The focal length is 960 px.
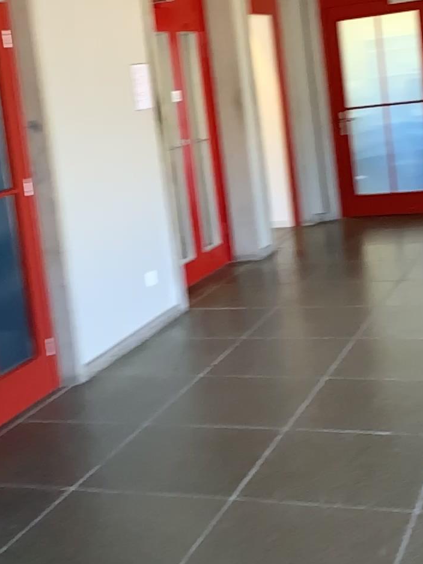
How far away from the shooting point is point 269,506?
357cm

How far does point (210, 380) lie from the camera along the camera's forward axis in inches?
197

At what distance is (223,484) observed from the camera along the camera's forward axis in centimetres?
380

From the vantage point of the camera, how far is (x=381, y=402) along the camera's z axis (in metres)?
4.42

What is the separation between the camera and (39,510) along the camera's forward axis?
12.3ft

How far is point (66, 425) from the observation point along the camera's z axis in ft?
15.2

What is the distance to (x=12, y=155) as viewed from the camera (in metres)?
4.87

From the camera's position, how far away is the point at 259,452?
4048 millimetres
